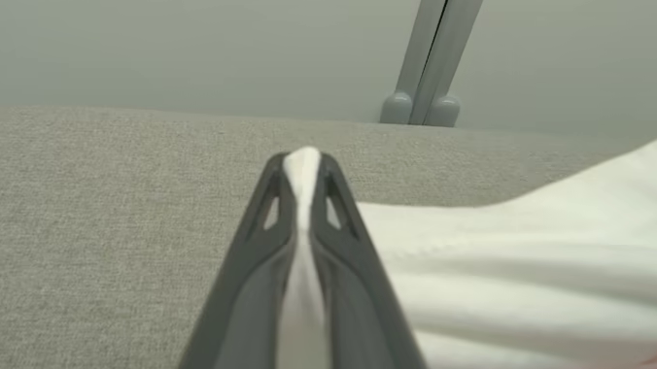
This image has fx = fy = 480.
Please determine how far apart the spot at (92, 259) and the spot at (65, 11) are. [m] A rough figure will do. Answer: ~0.44 metres
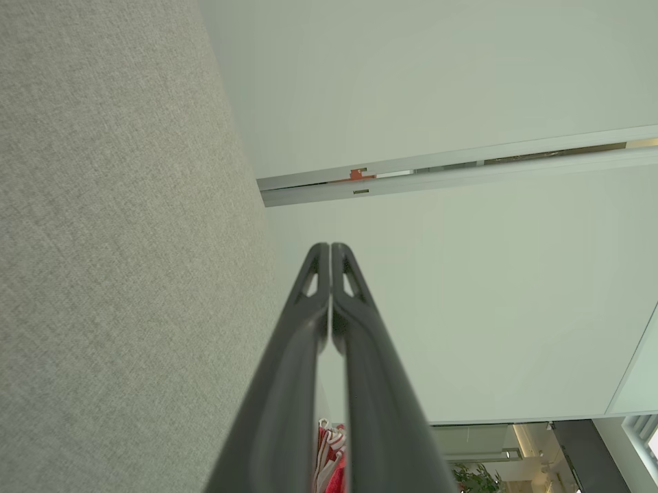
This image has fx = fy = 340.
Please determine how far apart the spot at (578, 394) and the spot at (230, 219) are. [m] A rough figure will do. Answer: ~1.27 metres
